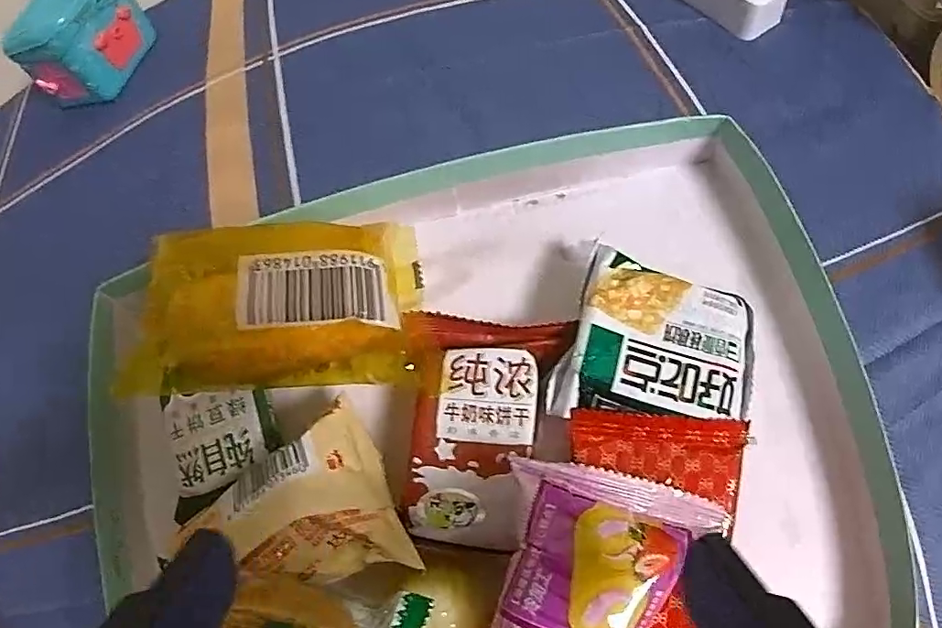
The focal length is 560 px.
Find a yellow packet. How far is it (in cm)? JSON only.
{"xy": [267, 303], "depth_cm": 15.8}
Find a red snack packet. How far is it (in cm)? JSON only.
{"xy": [695, 456], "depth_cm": 16.3}
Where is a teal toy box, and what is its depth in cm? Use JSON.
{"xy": [84, 35], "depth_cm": 24.6}
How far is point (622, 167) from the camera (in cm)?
21.8
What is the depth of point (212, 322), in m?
0.156
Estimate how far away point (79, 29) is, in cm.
24.0
